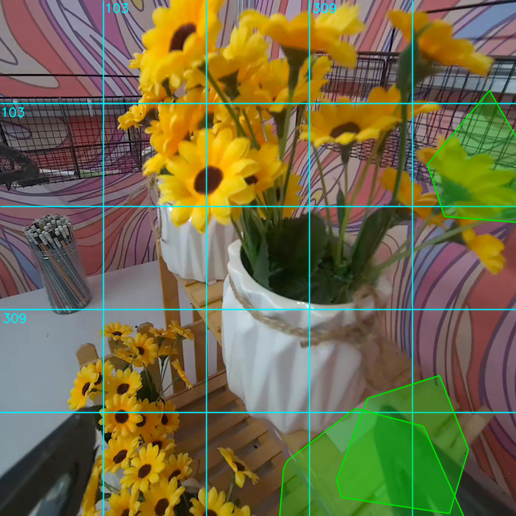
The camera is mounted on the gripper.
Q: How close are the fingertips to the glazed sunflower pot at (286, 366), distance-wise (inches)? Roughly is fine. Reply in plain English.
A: 2 inches away.
